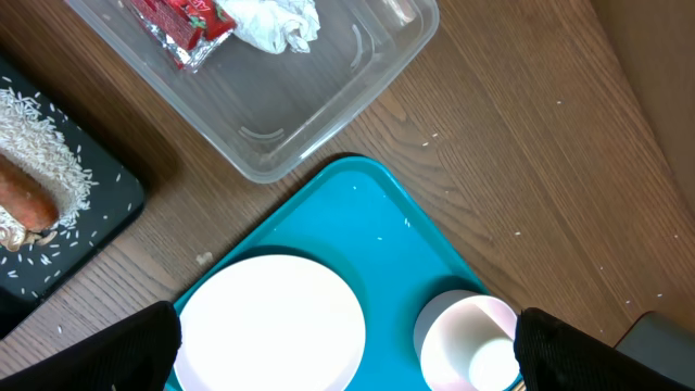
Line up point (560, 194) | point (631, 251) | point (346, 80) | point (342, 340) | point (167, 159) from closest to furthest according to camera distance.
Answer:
point (167, 159), point (346, 80), point (342, 340), point (560, 194), point (631, 251)

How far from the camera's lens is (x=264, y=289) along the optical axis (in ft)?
1.151

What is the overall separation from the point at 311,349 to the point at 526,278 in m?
0.275

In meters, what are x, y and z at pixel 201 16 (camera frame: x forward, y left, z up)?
(0.260, 0.109, 0.134)

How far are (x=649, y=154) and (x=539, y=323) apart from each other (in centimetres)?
51.2

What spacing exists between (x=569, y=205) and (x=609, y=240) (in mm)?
86

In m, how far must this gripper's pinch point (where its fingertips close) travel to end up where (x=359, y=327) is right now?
0.291

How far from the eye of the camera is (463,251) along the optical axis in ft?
1.342

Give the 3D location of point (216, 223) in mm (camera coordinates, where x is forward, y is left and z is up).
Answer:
(340, 127, -25)

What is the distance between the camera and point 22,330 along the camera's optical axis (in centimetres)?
31.5

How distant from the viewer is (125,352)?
73mm

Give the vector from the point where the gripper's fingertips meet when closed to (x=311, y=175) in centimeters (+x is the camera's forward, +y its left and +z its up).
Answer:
(25.8, 3.7, 5.6)

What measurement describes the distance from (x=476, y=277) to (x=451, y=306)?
0.204ft

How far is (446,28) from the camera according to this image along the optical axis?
366 mm

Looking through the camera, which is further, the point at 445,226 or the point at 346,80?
the point at 445,226

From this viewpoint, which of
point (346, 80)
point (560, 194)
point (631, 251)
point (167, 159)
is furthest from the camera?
point (631, 251)

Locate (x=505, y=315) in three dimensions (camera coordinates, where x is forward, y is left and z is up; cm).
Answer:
(37.4, -16.7, -12.6)

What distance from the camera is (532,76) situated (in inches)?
15.65

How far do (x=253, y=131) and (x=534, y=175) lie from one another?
1.064 feet

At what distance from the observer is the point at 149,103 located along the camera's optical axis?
12.29 inches

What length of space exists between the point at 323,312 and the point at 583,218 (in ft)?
1.138

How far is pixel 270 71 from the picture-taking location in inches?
12.95

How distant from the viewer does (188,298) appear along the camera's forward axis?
336mm

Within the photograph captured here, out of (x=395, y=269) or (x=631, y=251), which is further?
(x=631, y=251)

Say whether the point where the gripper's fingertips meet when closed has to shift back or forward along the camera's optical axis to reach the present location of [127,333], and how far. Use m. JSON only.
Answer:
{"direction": "back", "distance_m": 0.021}

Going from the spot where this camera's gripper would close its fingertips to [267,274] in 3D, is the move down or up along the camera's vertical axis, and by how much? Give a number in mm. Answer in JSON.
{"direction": "down", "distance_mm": 42}

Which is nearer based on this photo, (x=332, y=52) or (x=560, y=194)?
(x=332, y=52)
